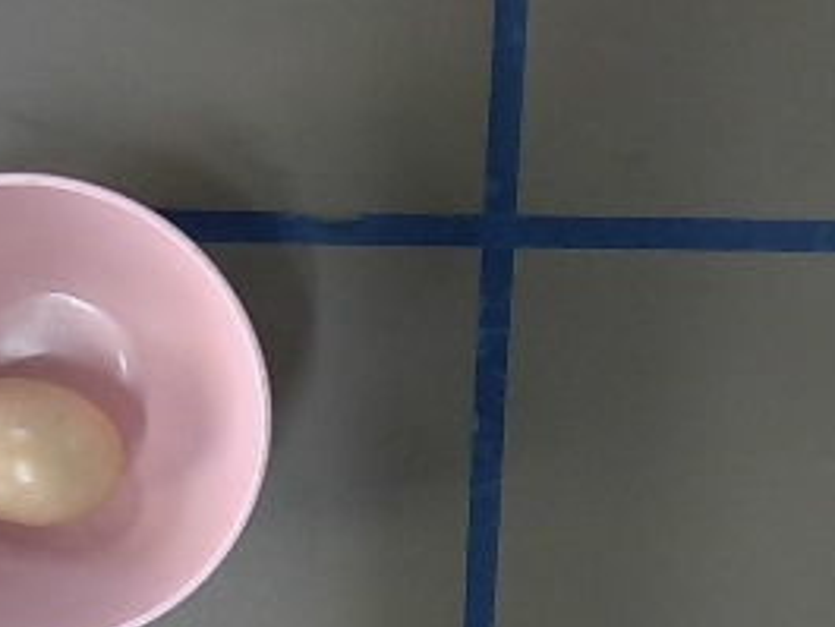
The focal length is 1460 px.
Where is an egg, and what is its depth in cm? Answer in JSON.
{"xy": [23, 448], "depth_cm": 42.1}
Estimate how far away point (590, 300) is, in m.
0.447
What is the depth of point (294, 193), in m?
0.440
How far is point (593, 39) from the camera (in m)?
0.430
